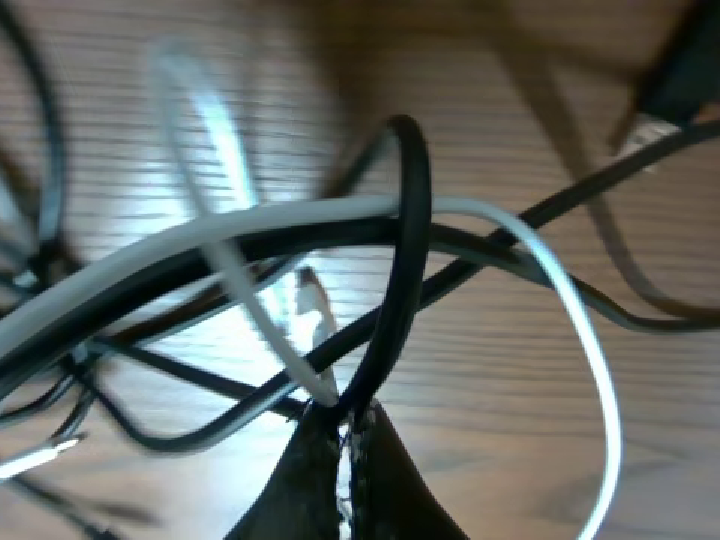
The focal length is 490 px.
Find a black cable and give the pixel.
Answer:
(407,225)

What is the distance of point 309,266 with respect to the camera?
14.5cm

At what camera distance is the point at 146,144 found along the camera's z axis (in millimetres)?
122

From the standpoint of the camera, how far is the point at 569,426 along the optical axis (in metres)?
0.186

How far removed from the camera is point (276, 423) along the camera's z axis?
176mm

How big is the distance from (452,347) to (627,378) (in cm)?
6.6

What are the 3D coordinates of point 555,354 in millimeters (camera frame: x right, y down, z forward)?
(66, 29, 168)

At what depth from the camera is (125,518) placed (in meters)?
0.198

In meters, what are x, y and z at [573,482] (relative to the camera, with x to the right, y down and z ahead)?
(0.088, 0.088, 0.204)

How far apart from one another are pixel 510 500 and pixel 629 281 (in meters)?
0.110

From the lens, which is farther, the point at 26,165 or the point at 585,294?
the point at 585,294

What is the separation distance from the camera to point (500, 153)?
0.427 ft

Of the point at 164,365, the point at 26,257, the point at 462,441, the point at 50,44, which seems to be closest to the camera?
the point at 50,44

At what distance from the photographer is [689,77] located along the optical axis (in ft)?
0.405

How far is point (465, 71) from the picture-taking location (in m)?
0.119

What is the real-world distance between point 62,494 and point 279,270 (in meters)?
0.139

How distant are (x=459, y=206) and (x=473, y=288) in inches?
1.24

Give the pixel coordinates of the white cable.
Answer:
(579, 314)

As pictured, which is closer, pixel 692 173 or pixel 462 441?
pixel 692 173
